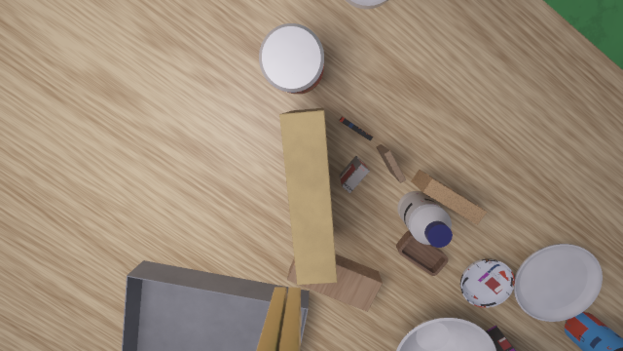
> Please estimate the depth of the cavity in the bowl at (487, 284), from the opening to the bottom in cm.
1.7
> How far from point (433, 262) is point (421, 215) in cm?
14.2
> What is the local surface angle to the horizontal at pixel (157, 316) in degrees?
0
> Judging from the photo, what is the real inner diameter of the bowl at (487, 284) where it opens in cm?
7.8
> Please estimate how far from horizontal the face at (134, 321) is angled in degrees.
89
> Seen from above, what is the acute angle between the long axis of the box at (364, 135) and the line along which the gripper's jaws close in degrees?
33
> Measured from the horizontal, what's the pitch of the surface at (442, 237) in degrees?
0
